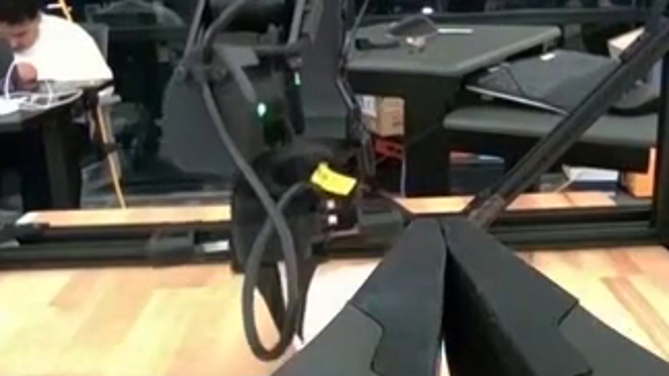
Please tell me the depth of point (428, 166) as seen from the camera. 107.6 cm
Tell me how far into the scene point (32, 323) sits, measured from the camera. 60.1 cm
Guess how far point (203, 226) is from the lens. 76.4 cm
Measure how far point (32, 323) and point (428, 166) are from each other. 64.6 cm
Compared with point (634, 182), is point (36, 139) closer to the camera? No
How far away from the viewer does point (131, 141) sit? 350.7 cm
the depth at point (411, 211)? 79.0 cm
